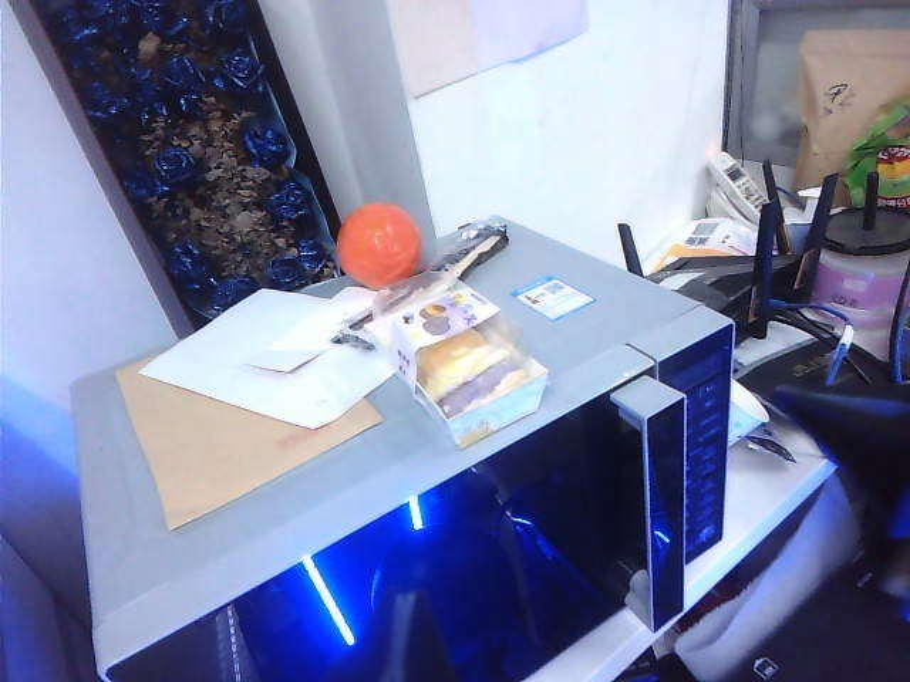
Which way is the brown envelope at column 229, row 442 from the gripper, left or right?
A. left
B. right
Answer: A
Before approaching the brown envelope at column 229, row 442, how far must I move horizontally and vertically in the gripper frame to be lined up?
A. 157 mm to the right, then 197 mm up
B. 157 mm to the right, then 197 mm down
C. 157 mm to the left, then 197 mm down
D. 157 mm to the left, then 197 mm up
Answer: C
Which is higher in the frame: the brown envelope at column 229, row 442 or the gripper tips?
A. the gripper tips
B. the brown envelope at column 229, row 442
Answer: B
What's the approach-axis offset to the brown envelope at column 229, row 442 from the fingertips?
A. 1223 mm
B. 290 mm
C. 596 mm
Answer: B
